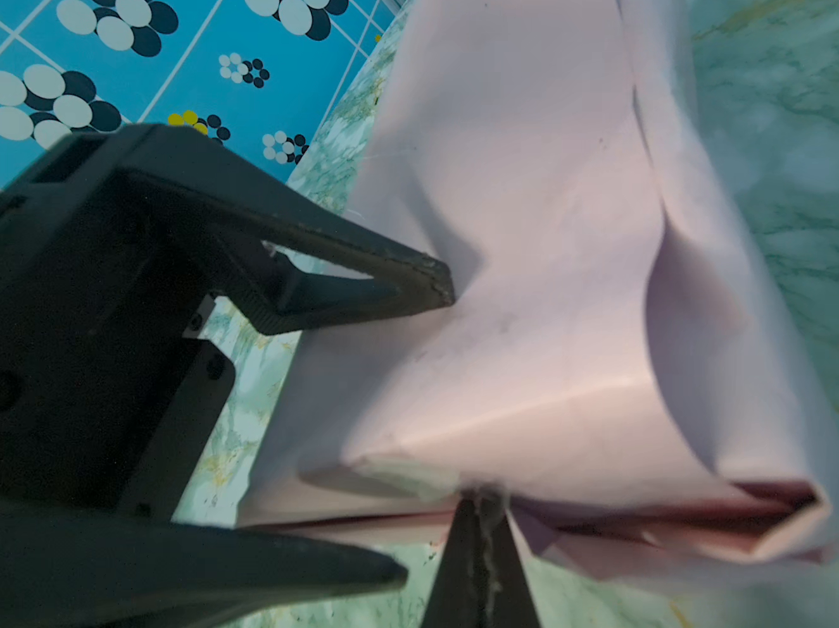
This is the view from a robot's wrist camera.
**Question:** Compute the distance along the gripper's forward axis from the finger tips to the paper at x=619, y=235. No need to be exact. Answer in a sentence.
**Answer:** The axial distance from the jaws to the paper is 10 mm.

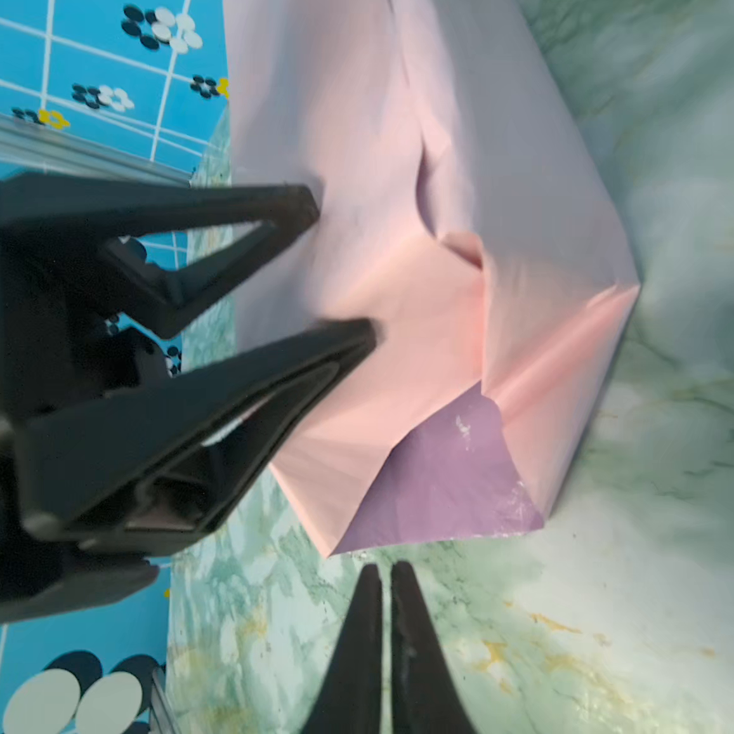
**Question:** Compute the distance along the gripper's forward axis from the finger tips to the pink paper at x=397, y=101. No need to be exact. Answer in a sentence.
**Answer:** The axial distance from the jaws to the pink paper is 50 mm.

